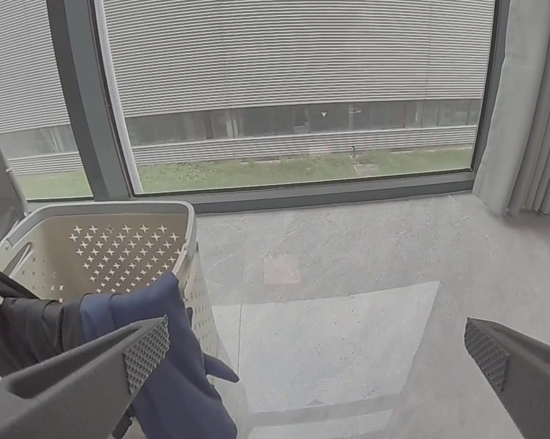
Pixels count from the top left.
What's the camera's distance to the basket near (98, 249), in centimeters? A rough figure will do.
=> That's 67 cm.
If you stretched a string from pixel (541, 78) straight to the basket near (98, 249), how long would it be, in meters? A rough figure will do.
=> Estimated: 1.26 m.
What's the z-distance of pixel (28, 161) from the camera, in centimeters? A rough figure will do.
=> Approximately 112 cm.
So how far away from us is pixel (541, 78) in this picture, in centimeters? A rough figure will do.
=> Around 69 cm.
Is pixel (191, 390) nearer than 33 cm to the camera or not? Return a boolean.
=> false
